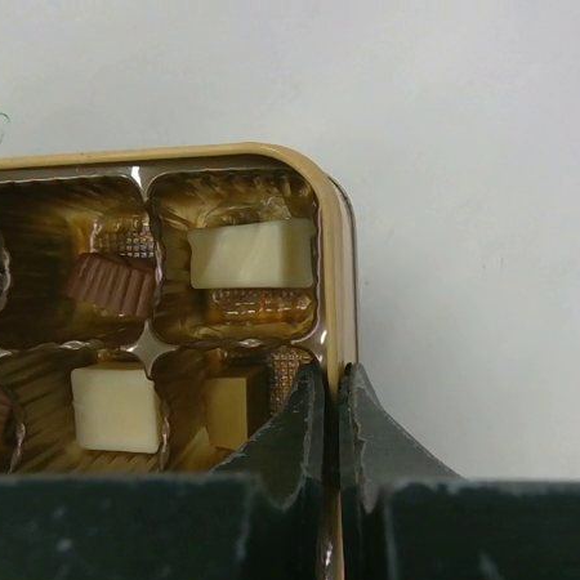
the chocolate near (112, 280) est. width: 0.018 m.
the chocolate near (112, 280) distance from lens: 0.177 m.
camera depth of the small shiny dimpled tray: 0.179 m.
